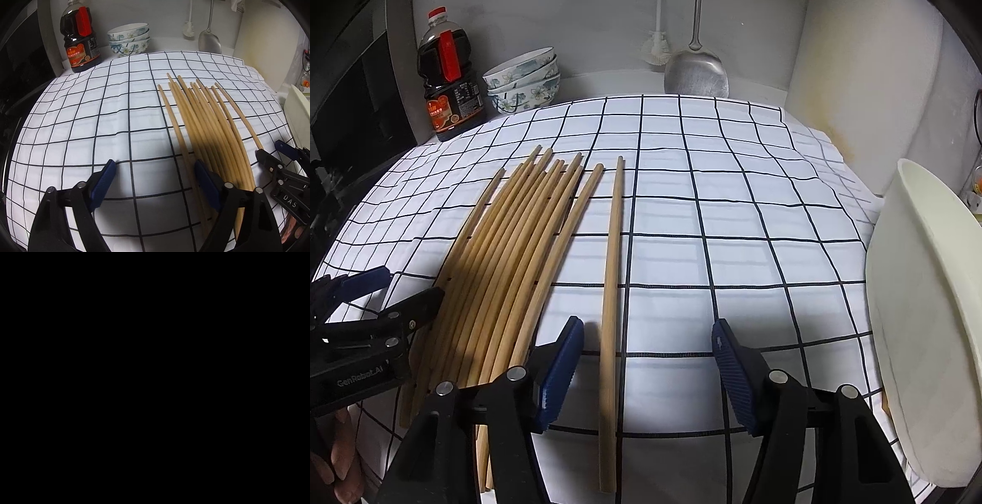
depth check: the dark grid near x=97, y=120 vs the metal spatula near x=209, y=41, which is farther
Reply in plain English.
The metal spatula is further away.
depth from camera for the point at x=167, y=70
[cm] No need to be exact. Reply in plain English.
It's about 23 cm away.
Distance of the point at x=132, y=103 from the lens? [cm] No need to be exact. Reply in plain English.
Close to 17 cm.
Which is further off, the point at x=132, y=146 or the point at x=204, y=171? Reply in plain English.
The point at x=132, y=146 lies farther out.
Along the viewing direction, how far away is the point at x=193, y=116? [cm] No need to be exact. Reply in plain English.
About 16 cm.
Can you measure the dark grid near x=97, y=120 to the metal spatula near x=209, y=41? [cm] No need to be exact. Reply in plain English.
They're about 38 cm apart.
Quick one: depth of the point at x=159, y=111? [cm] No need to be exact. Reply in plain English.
Somewhere near 16 cm.
